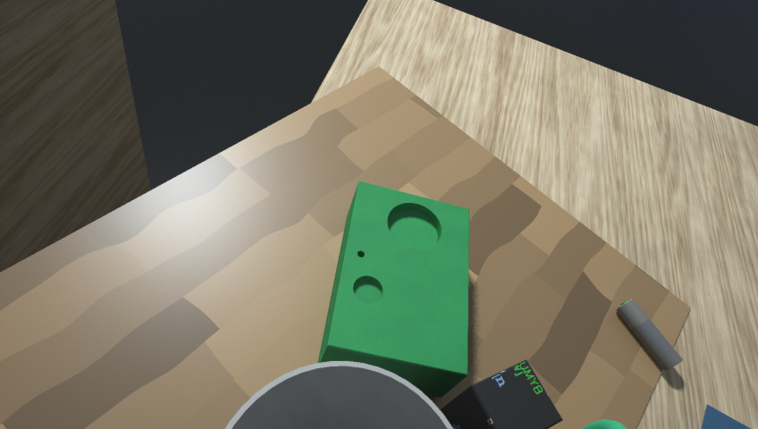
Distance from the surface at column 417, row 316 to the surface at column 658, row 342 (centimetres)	19
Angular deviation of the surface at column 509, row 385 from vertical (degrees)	90
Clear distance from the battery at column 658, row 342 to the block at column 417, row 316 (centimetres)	13
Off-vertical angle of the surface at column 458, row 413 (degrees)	0
